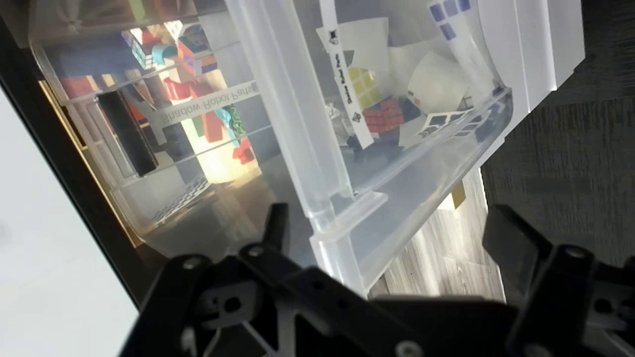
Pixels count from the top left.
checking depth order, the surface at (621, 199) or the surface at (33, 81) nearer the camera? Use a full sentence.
For the surface at (621, 199) versus the surface at (33, 81), closer to the camera is the surface at (33, 81).

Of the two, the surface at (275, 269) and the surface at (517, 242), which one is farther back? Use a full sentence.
Between the surface at (517, 242) and the surface at (275, 269), the one that lies farther from the camera is the surface at (517, 242).

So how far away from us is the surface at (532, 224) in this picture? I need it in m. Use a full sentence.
The camera sees the surface at (532, 224) at a depth of 1.401 metres.

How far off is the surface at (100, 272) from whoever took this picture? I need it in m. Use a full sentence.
The surface at (100, 272) appears at a camera distance of 0.252 metres.

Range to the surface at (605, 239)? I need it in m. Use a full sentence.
The camera sees the surface at (605, 239) at a depth of 1.248 metres.

